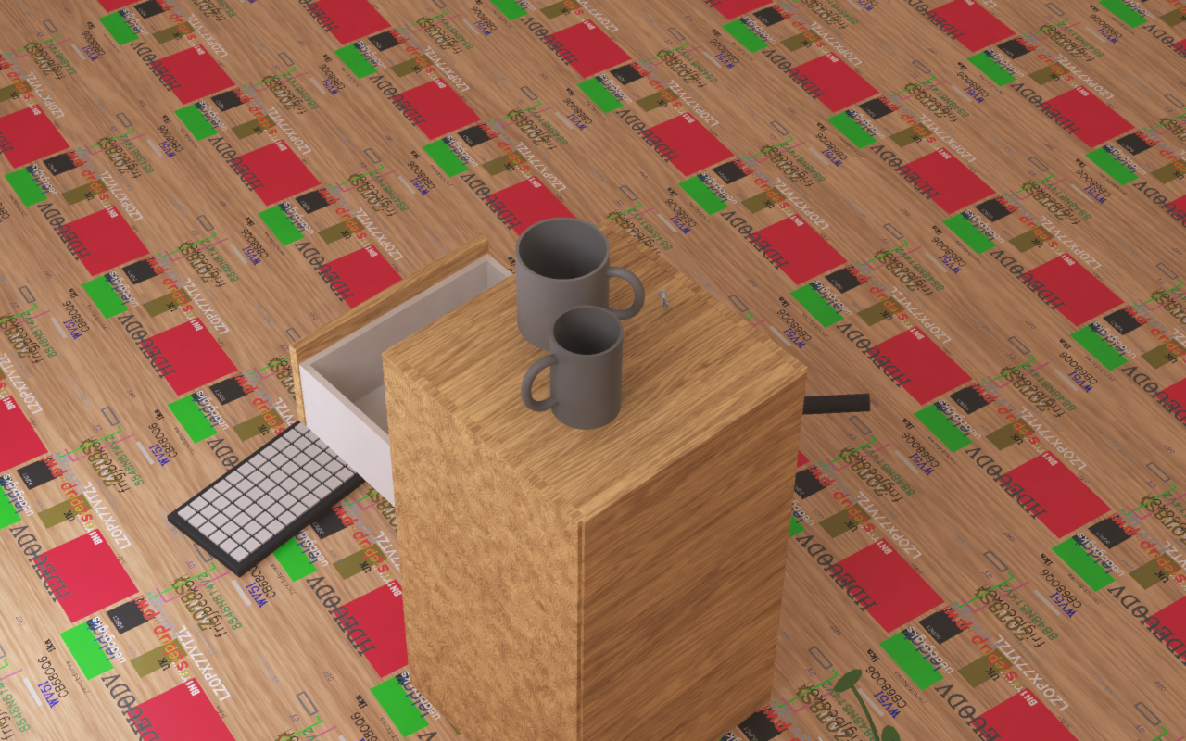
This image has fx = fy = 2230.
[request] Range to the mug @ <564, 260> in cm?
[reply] about 219 cm
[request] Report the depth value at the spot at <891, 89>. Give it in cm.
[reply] about 329 cm
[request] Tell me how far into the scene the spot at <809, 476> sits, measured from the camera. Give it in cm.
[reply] about 276 cm
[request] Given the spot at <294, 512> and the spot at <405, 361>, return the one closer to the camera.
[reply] the spot at <405, 361>
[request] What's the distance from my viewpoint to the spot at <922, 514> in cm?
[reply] about 272 cm
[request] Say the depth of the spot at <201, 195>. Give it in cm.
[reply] about 312 cm
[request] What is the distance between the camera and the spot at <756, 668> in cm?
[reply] about 245 cm
